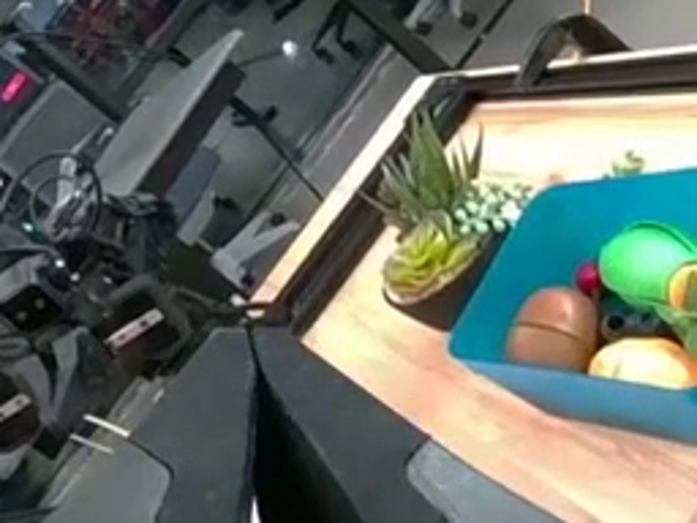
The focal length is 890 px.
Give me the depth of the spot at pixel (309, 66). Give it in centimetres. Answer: Approx. 422 centimetres.
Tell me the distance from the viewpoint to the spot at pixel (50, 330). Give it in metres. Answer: Approx. 0.66 metres.
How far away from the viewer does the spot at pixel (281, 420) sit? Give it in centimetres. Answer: Approx. 9 centimetres.
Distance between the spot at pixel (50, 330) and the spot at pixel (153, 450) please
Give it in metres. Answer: Approx. 0.63 metres.
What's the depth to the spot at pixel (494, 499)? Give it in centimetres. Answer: Approx. 7 centimetres.
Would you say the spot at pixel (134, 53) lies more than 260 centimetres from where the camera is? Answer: Yes.
